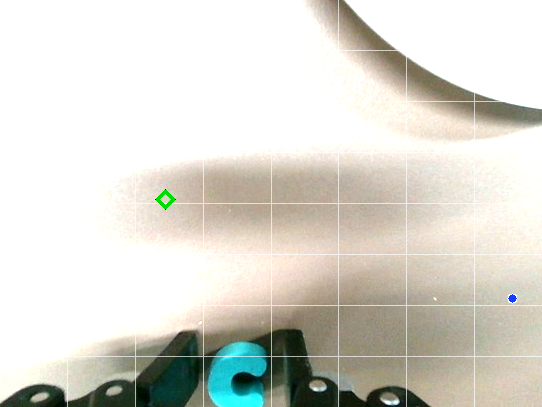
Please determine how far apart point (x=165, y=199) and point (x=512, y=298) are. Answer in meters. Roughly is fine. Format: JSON {"estimate_m": 0.14}
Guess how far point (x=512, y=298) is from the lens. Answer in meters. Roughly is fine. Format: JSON {"estimate_m": 0.16}
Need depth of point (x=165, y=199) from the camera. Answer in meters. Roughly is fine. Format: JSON {"estimate_m": 0.15}
